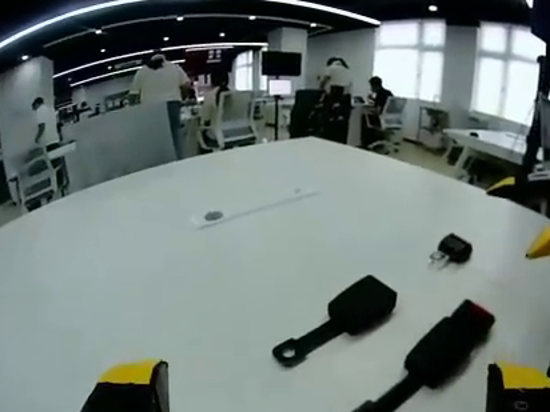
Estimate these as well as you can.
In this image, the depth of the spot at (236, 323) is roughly 0.312 m.
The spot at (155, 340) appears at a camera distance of 0.288 m.
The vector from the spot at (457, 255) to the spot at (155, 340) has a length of 0.448 m.
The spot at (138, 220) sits 0.591 m from the camera.
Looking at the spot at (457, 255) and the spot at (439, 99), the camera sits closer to the spot at (457, 255).
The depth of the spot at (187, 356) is 0.267 m.
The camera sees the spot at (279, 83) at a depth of 3.845 m.
